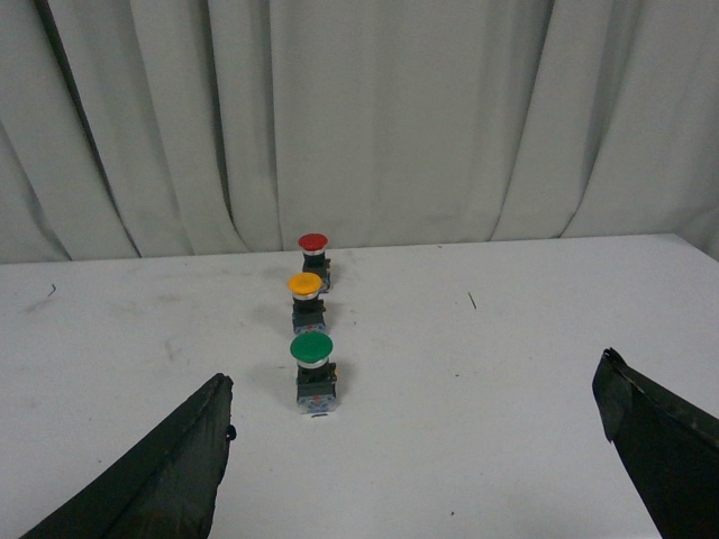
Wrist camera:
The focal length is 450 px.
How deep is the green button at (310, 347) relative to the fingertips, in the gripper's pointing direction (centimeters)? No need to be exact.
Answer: 24
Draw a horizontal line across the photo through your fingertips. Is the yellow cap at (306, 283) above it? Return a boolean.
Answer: True
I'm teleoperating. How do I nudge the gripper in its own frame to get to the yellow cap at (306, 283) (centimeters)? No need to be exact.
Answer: left by 7; down by 18; forward by 34
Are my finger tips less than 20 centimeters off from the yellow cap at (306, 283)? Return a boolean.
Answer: False
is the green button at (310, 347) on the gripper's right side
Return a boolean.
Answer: False
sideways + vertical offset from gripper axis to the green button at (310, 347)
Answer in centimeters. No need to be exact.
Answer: left by 5; down by 19
